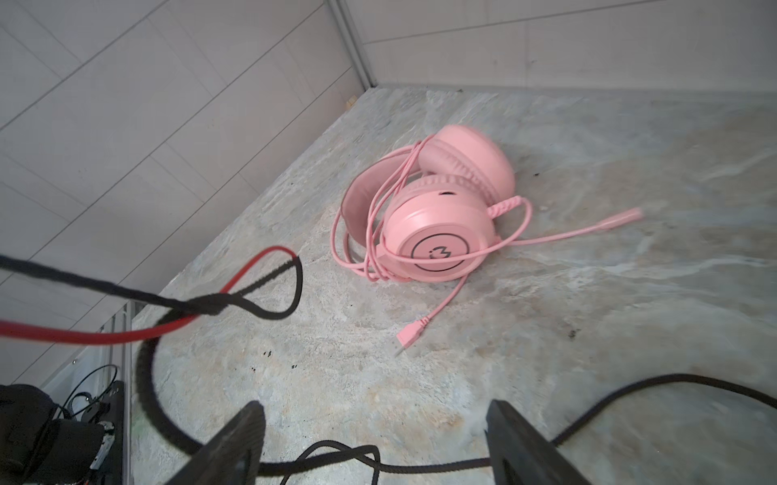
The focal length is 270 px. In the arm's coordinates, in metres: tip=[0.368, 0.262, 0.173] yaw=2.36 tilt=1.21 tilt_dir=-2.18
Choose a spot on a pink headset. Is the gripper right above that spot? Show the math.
Pink headset: at (433, 238)
Going straight down, the gripper lands at: (456, 466)
Gap right in the picture ≈ 0.022 m (as if seen from straight overhead; perspective puts the point's pixel left of the landing spot)
Gap up in the picture ≈ 0.142 m
Picture right, in the arm's axes = (cos(yaw), sin(yaw)) = (cos(2.36), sin(2.36)) = (-0.710, 0.704)
Picture up, in the arm's axes = (-sin(yaw), cos(yaw)) = (-0.704, -0.710)
Move = gap right × picture right + gap up × picture up = 0.022 × (-0.710, 0.704) + 0.142 × (-0.704, -0.710) = (-0.116, -0.085) m
New position = tip + move = (0.368, 0.262) + (-0.116, -0.085) = (0.252, 0.177) m
Length of the move = √((-0.116)² + (-0.085)²) = 0.144 m
Lined up (within 0.02 m)? 0.144 ≥ 0.02, so no
